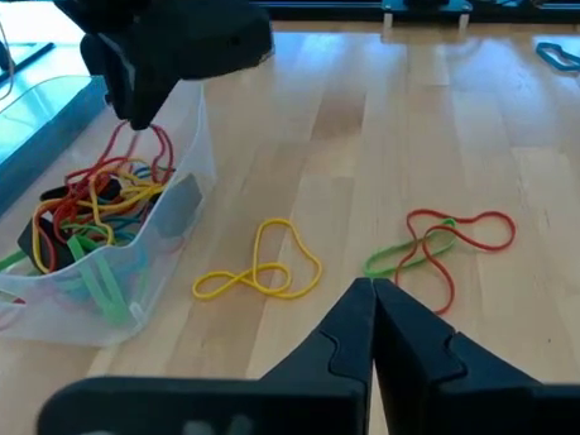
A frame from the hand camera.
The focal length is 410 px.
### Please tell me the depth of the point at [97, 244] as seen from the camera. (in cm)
Depth: 28.9 cm.

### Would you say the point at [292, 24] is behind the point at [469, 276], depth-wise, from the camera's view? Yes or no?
Yes

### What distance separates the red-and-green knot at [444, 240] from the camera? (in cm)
The camera is 28.5 cm from the red-and-green knot at [444, 240].

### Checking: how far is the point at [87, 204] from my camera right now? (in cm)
31.9 cm from the camera.

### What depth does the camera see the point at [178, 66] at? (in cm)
21.5 cm.

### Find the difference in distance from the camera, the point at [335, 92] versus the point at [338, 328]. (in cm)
by 37.5 cm

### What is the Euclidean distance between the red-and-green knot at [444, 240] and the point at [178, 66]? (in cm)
That's roughly 20.4 cm.

